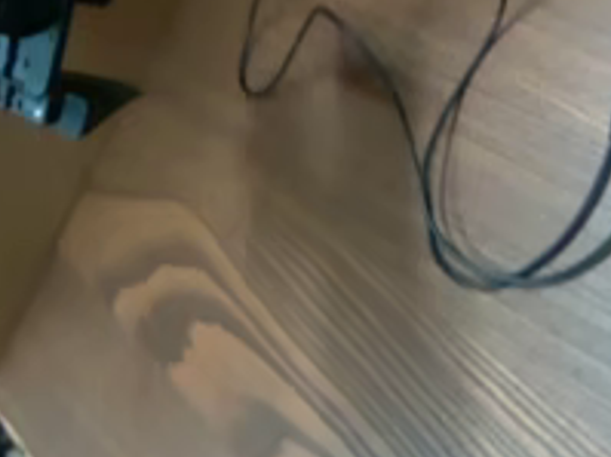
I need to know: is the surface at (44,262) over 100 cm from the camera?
no
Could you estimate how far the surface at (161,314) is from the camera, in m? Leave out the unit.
0.72
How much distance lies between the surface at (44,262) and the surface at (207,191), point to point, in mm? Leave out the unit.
205
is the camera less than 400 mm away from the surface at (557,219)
no
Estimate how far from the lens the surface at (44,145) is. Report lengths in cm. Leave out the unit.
82
